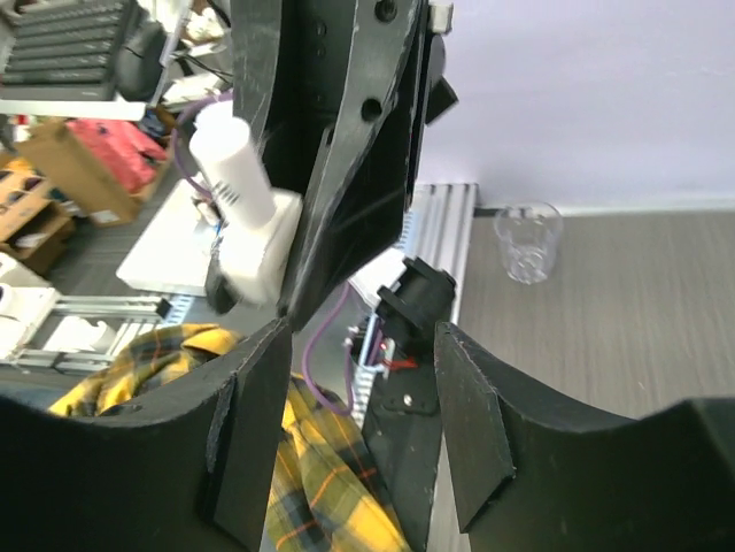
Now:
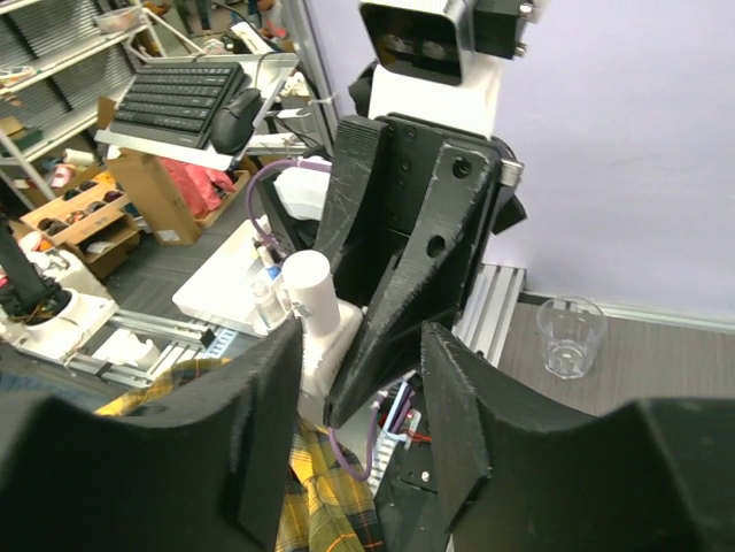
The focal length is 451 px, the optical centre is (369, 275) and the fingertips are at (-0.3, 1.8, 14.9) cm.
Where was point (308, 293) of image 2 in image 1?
[231, 166]
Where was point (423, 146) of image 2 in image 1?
[335, 1]
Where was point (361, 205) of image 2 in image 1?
[276, 78]
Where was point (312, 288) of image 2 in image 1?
[234, 158]
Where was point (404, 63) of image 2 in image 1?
out of view
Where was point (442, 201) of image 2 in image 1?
[370, 54]
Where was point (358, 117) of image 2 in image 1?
out of view
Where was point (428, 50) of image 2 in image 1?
out of view
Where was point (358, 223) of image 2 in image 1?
[277, 103]
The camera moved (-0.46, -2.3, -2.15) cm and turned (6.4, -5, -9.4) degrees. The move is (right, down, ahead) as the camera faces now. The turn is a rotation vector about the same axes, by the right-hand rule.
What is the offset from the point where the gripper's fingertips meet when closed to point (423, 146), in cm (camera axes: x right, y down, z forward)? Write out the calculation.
Same point in image 1: (335, 1)
Lens distortion: small
Without the rotation = (335, 1) rotated by (-6.4, 5, 9.4) degrees = (414, 67)
Shift in y = 67 − 146 = -79 px
Pixels from centre = 67 − 275 = -208 px
Depth = (focal length × move down − pixels from centre × move ahead) / shift = (451 × (-2.3) − (-208) × (-2.15)) / (-79) = (-1037.3 − 447.2) / (-79) = -1484.5 / (-79) = 18.8 cm
Right of the camera = (x − centre x) × depth / focal length = (423 − 369) × 18.8 / 451 = 2.3 cm
Down from the camera = (y − centre y) × depth / focal length = (146 − 275) × 18.8 / 451 = -5.4 cm
From the fingertips = (right, down, depth) − fingertips = (2.3, -5.4, 18.8) − (-0.3, 1.8, 14.9) = (2.6, -7.2, 3.9) cm
Between the fingers? no
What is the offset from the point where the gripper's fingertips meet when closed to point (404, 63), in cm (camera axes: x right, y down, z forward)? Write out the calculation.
Same point in image 1: out of view, so can't triangulate
Depth by eye ≈ 19.6 cm
Right of the camera = (x − centre x) × depth / focal length = (404 − 369) × 19.6 / 451 = 1.5 cm
Down from the camera = (y − centre y) × depth / focal length = (63 − 275) × 19.6 / 451 = -9.2 cm
From the fingertips = (right, down, depth) − fingertips = (1.5, -9.2, 19.6) − (-0.3, 1.8, 14.9) = (1.8, -11.0, 4.7) cm
Between the fingers? no
